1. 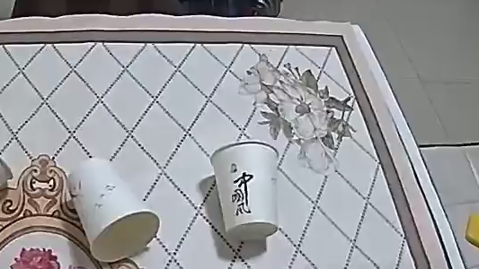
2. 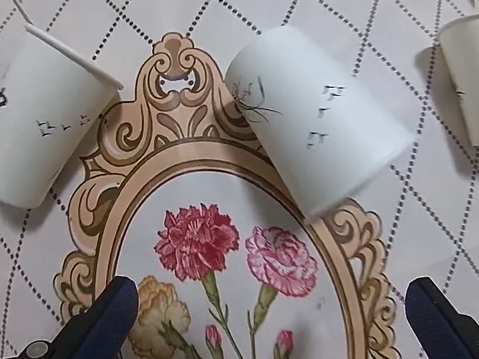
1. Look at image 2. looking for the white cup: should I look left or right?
Right.
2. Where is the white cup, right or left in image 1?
Left.
